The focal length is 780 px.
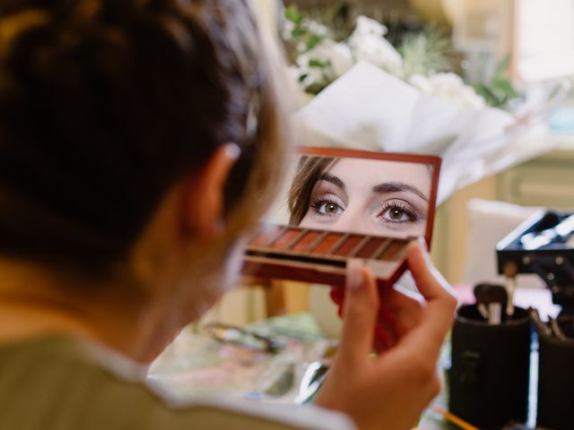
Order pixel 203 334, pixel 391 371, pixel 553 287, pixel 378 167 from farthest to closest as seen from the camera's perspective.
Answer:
1. pixel 203 334
2. pixel 553 287
3. pixel 378 167
4. pixel 391 371

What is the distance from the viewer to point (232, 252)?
2.02ft

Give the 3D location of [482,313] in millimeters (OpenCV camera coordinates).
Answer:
(279, 141, 1111)

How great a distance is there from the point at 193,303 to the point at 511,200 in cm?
235

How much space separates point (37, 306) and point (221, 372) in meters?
0.83

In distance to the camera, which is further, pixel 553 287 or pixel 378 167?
pixel 553 287

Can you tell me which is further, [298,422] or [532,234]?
[532,234]

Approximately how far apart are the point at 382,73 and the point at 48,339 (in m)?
0.63

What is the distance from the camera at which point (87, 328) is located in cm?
50

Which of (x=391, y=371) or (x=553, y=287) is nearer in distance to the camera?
(x=391, y=371)

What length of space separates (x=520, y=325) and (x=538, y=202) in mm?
1822

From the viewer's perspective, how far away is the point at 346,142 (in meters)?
0.98

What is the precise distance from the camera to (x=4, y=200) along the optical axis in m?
0.47

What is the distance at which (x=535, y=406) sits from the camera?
1.08 meters

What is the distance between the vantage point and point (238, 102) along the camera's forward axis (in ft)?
1.72

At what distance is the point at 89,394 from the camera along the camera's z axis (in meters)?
0.44

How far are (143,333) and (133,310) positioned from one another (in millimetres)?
41

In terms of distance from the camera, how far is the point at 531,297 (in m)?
1.59

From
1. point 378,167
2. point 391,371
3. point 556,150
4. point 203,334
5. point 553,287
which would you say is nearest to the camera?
point 391,371

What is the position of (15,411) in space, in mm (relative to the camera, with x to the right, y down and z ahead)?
(-152, 111, 438)

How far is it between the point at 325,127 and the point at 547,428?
0.49m

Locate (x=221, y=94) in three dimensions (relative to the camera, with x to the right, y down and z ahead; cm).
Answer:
(-4, -8, 51)

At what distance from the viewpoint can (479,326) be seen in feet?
3.40
